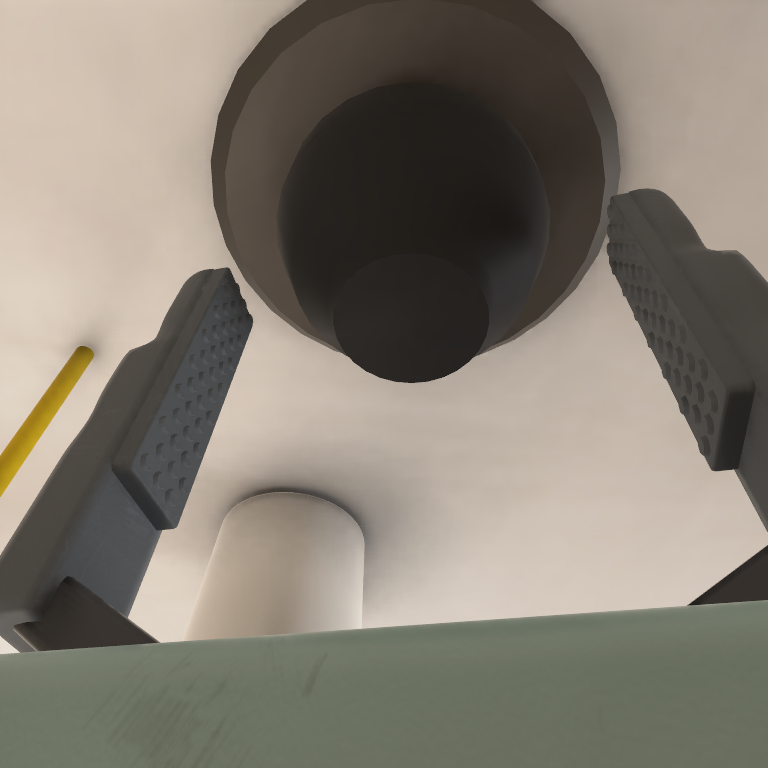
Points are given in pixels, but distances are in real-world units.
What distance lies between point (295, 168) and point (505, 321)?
59 mm

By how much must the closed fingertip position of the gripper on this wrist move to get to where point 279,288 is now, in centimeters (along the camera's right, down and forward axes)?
(-3.8, -0.2, 4.5)

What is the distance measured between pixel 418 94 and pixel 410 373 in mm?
61

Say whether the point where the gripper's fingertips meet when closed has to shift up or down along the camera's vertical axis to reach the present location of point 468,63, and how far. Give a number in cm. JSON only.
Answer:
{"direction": "up", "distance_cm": 4.7}

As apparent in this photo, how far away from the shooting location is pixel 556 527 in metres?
0.259

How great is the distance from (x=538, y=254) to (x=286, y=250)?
58mm

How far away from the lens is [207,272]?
13.2 centimetres

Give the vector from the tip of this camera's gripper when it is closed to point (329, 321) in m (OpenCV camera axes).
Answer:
(-0.019, 0.012, 0.001)

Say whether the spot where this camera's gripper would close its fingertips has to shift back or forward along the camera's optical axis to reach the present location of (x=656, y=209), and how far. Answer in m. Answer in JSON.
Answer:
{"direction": "back", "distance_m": 0.022}

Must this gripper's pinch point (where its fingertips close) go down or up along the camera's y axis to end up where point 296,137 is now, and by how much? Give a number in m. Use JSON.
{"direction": "up", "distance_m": 0.035}

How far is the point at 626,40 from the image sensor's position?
0.140 meters

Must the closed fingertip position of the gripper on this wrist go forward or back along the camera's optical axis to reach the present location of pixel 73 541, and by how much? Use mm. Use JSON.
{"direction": "back", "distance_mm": 53}

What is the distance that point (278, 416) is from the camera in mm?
223

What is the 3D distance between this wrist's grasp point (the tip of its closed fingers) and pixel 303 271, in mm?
25

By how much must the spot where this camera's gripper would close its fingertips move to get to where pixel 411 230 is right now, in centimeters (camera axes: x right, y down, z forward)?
(-0.2, -0.4, -1.5)

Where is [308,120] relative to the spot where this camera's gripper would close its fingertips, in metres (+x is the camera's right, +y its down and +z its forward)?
(-0.025, -0.038, 0.014)

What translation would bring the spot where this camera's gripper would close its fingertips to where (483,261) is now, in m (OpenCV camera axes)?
(0.013, 0.002, -0.011)

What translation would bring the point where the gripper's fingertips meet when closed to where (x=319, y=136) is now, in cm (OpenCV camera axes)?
(-2.1, -2.9, 0.2)

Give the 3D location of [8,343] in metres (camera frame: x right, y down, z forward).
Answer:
(-0.128, -0.014, 0.206)

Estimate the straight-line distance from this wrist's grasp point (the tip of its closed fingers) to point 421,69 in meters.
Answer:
0.046
